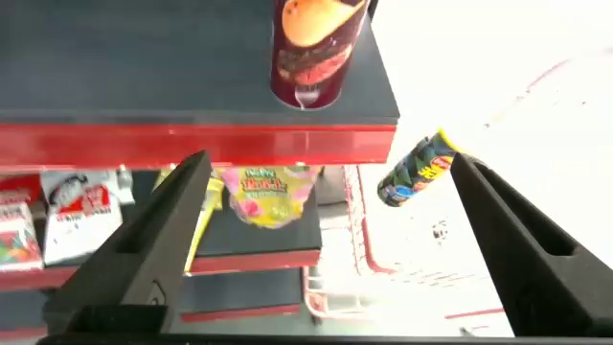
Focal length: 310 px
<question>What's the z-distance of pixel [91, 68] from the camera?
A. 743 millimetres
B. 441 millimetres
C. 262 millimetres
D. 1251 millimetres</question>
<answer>C.</answer>
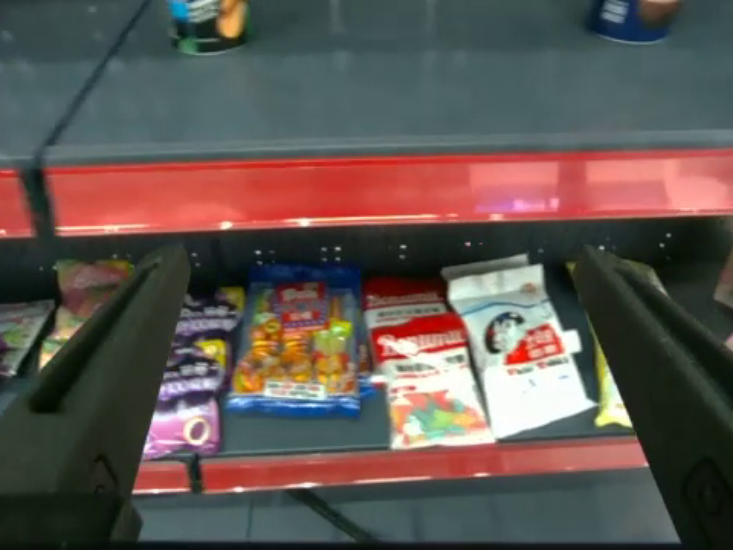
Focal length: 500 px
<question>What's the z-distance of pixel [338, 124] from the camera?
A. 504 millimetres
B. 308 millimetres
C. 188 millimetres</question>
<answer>B.</answer>
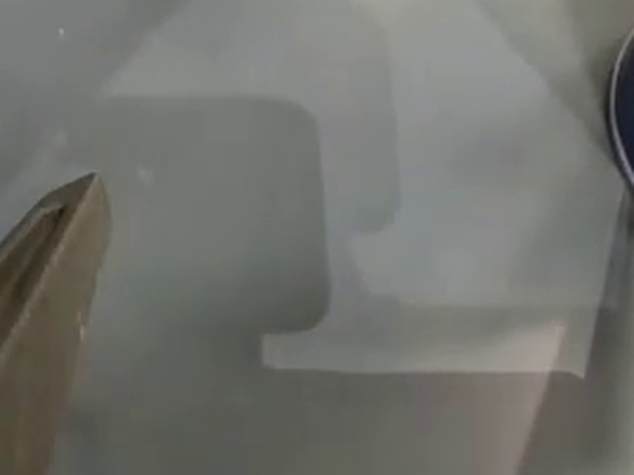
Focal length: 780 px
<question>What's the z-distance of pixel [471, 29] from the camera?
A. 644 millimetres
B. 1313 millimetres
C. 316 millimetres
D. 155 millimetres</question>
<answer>D.</answer>
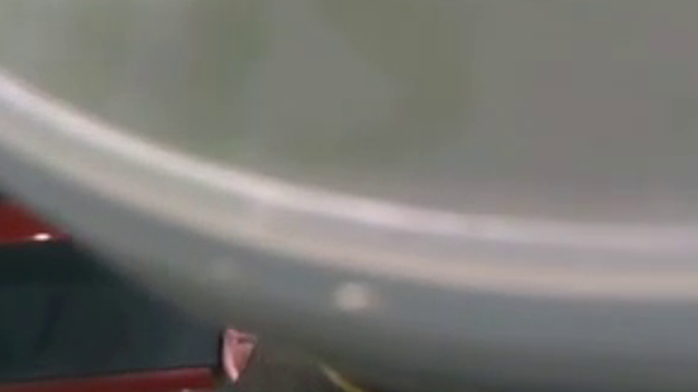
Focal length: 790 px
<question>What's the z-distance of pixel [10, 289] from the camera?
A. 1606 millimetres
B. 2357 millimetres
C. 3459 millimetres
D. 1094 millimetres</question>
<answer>D.</answer>
